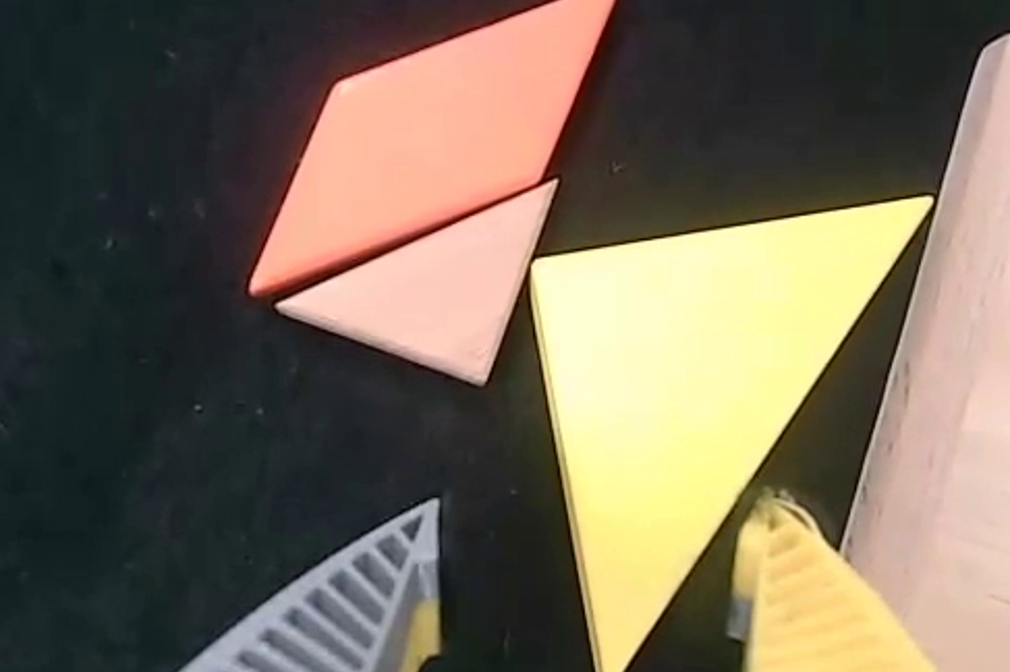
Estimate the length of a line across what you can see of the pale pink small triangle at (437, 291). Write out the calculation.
Actual size ≈ 2.4 cm
Edges: (415, 240), (479, 384)
Apparent size = sqrt((479 - 415)^2 + (384 - 240)^2) = 158 px
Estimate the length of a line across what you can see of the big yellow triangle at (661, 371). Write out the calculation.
Actual size ≈ 4.5 cm
Edges: (532, 285), (772, 445)
Apparent size = sqrt((772 - 532)^2 + (445 - 285)^2) = 288 px
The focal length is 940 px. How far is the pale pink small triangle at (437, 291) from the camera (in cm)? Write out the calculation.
Depth = focal length * actual size / apparent size = 940 * 2.4 / 158 = 14.3 cm
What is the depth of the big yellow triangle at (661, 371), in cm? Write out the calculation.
Depth = focal length * actual size / apparent size = 940 * 4.5 / 288 = 14.7 cm
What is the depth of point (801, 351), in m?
0.150
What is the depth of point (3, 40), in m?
0.147
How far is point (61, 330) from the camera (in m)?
0.147
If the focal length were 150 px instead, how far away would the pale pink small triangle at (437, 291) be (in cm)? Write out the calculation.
Depth = focal length * actual size / apparent size = 150 * 2.4 / 158 = 2.3 cm
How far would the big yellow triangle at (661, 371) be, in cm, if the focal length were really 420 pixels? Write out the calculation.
Depth = focal length * actual size / apparent size = 420 * 4.5 / 288 = 6.6 cm
